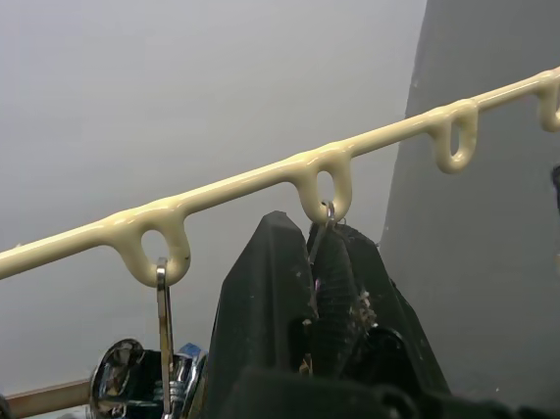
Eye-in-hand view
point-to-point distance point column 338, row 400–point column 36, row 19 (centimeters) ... 62
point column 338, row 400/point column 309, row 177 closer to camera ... point column 338, row 400
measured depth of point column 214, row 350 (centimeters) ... 7
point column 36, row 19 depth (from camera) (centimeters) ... 49
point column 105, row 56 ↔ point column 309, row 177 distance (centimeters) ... 56
